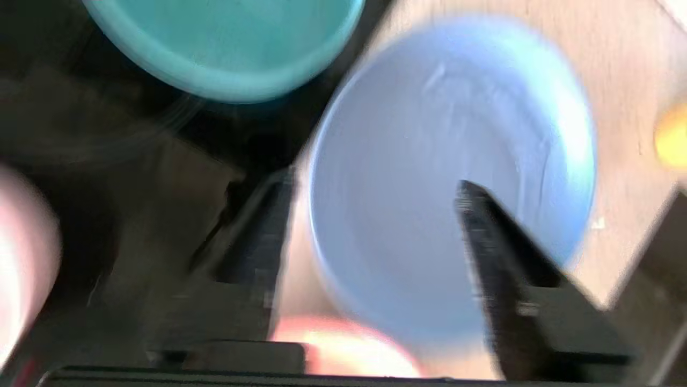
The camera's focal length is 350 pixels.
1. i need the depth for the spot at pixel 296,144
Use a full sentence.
The camera is separated from the spot at pixel 296,144 by 219 mm.
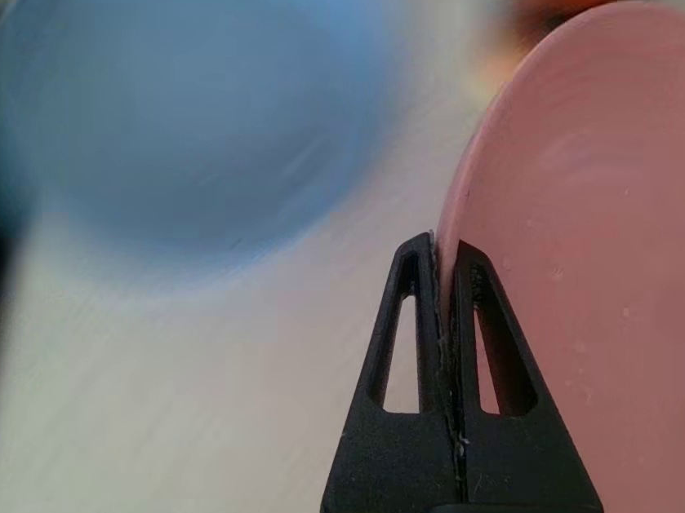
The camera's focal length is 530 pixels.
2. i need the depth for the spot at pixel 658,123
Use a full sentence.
The camera is separated from the spot at pixel 658,123 by 171 mm.
